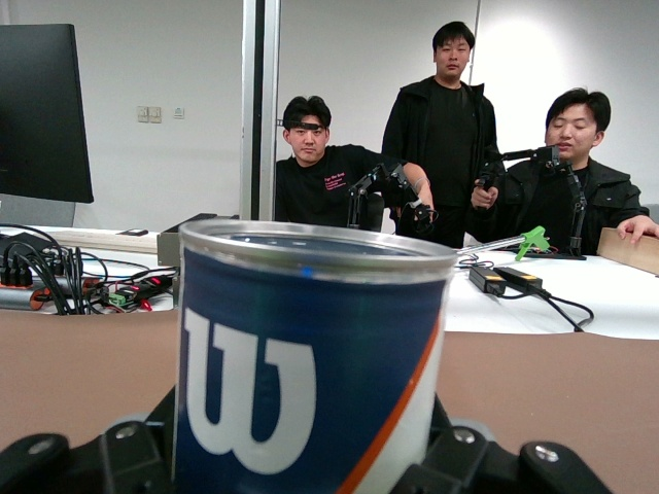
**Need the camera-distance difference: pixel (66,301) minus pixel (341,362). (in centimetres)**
around 49.6 centimeters

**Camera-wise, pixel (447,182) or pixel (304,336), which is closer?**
pixel (304,336)

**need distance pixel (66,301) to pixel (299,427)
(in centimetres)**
around 62.7 centimeters

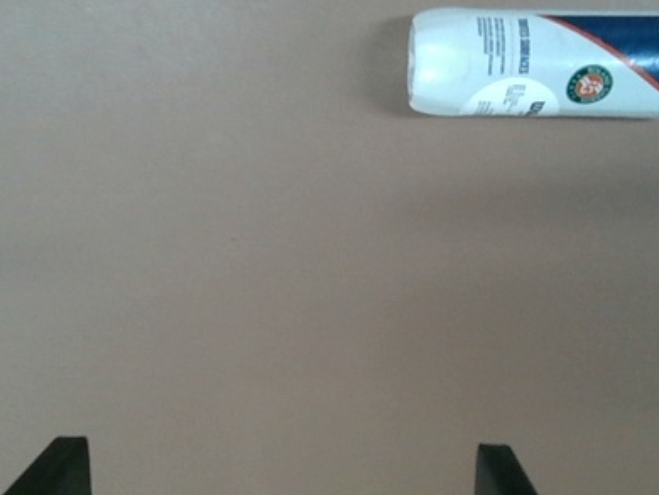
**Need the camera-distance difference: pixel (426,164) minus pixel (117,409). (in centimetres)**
around -8.6 centimeters

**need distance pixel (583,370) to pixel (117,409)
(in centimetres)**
around 42.9 centimeters

